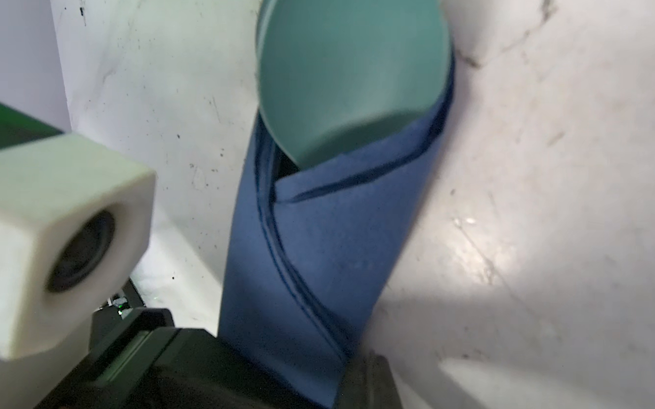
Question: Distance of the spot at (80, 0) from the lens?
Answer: roughly 31 centimetres

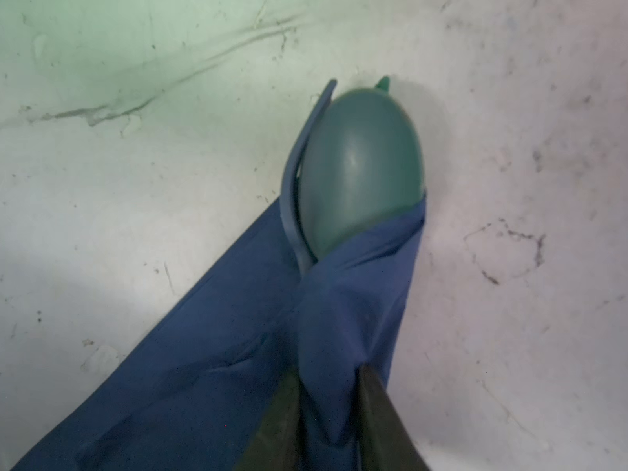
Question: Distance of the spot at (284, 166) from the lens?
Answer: roughly 10 centimetres

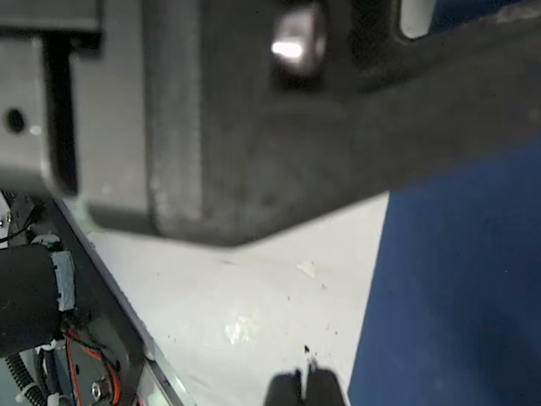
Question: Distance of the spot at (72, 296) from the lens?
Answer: roughly 35 centimetres

